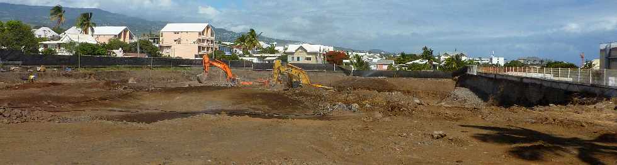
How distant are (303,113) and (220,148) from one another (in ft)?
45.1

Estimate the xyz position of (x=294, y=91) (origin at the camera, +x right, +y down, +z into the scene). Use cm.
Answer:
(-107, 67, 3697)

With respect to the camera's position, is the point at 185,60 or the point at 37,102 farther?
the point at 185,60

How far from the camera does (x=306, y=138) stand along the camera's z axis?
12.3 m

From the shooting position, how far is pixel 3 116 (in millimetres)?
15984

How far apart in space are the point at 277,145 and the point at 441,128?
23.9 ft

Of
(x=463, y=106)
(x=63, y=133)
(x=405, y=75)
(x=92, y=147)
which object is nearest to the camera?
(x=92, y=147)

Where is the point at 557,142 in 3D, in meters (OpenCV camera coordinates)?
(6.86, 1.64, 12.88)

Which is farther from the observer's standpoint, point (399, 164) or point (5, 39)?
point (5, 39)

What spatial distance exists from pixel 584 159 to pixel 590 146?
1858mm

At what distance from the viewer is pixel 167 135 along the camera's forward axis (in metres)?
12.7

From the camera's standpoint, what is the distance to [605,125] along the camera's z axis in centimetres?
1534

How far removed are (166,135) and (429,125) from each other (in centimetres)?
925

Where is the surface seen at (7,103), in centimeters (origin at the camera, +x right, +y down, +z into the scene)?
(-1389, 97, 2156)

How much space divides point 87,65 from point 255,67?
25.3 m

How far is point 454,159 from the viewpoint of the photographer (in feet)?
35.4

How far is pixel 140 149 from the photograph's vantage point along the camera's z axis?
1006 centimetres

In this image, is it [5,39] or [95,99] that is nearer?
[95,99]

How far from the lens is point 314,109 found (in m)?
26.2

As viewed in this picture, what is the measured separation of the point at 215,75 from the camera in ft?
176

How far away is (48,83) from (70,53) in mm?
43961

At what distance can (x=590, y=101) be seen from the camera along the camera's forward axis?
65.5 feet

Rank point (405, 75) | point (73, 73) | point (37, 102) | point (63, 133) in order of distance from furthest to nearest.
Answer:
point (405, 75), point (73, 73), point (37, 102), point (63, 133)
